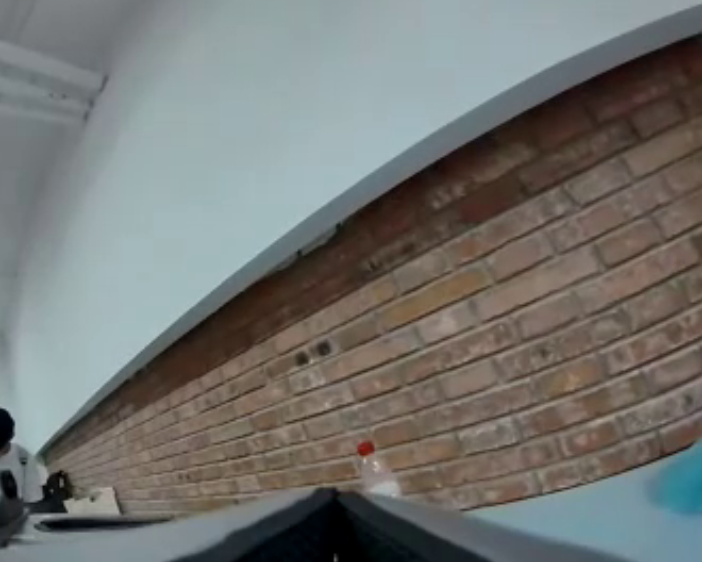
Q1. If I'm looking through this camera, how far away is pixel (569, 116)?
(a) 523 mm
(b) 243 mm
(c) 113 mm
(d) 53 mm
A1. (a)

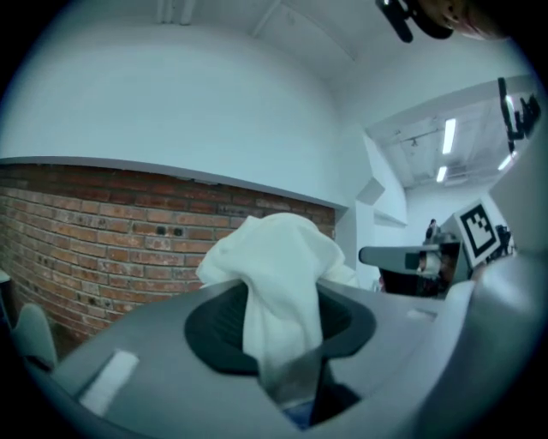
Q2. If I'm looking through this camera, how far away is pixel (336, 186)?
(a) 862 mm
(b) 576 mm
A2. (a)

